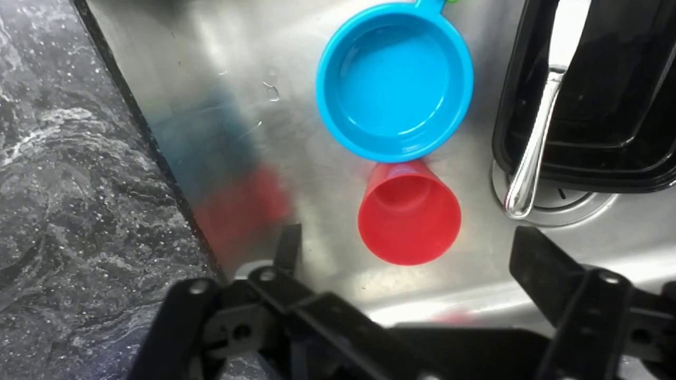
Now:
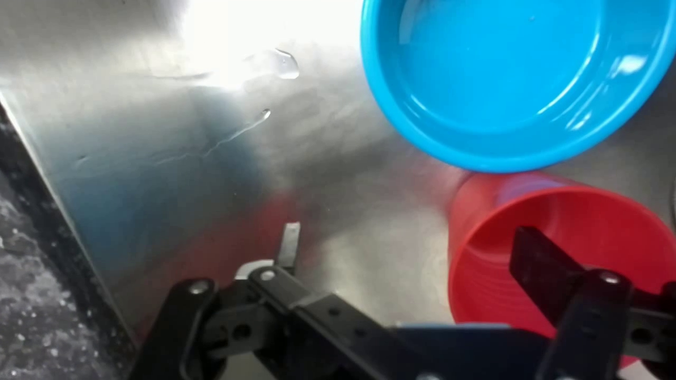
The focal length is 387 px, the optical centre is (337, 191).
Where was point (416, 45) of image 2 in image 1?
[348, 88]
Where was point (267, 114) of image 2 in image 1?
[259, 123]
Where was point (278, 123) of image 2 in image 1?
[266, 128]
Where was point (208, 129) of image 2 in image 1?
[225, 133]
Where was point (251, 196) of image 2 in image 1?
[250, 173]
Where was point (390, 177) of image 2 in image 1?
[335, 161]
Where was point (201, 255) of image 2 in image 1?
[228, 207]
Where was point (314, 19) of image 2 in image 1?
[289, 68]
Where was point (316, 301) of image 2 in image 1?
on the gripper
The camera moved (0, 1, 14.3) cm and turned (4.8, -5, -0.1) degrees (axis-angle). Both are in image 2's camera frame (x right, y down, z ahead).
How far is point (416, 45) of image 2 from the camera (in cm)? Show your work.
In image 1: (348, 88)
Lens distortion: small
With the camera's turn undone = (348, 88) rotated by (-4.8, 5, 0.1) degrees = (382, 122)
Parallax in y = 122 - 45 = 77 px
Pixels from centre = 122 - 191 = -69 px
Depth = (focal length * move down - pixels from centre * move ahead) / parallax = (387 * 1 - (-69) * 14.3) / 77 = (387 - (-986.7)) / 77 = 1373.7 / 77 = 17.8 cm
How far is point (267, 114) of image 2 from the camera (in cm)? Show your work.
In image 1: (259, 123)
Lens distortion: small
With the camera's turn undone = (259, 123) rotated by (-4.8, 5, 0.1) degrees = (294, 157)
Parallax in y = 157 - 114 = 43 px
Pixels from centre = 157 - 191 = -34 px
Depth = (focal length * move down - pixels from centre * move ahead) / parallax = (387 * 1 - (-34) * 14.3) / 43 = (387 - (-486.2)) / 43 = 873.2 / 43 = 20.3 cm
